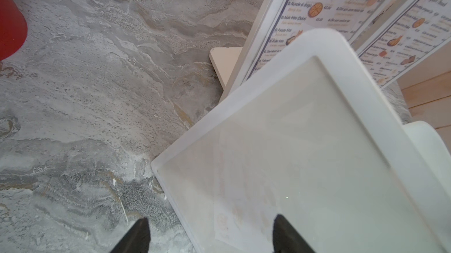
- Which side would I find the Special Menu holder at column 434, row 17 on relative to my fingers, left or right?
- Right for the Special Menu holder at column 434, row 17.
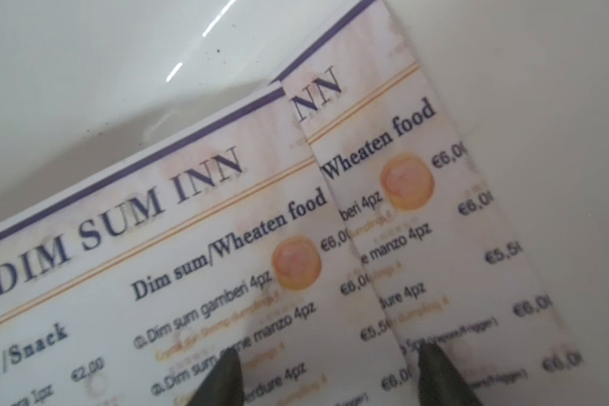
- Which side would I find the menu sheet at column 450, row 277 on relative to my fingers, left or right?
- Right for the menu sheet at column 450, row 277.
